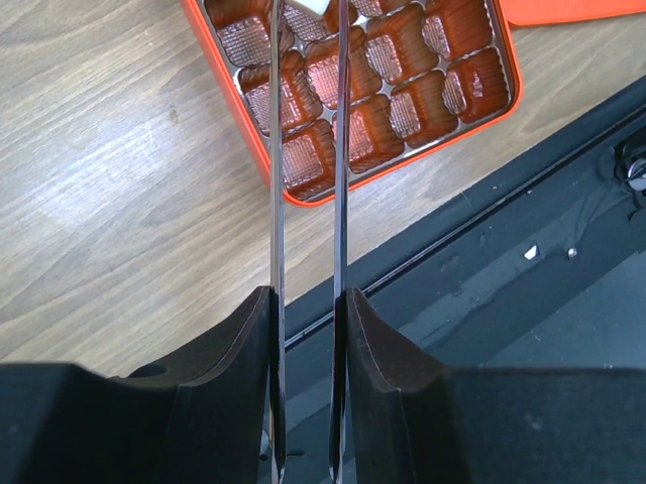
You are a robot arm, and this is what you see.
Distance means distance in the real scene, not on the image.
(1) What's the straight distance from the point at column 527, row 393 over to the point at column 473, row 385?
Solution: approximately 0.4 cm
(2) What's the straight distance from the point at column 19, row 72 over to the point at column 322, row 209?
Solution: approximately 21.6 cm
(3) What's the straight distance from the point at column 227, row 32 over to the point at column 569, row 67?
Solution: approximately 29.0 cm
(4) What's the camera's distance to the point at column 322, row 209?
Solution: approximately 31.1 cm
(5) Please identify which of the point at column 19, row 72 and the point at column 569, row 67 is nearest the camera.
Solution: the point at column 19, row 72
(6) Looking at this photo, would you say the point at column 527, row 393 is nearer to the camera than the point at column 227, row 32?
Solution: yes
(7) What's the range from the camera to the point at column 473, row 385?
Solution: approximately 3.3 cm
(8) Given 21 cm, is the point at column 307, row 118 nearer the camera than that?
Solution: no
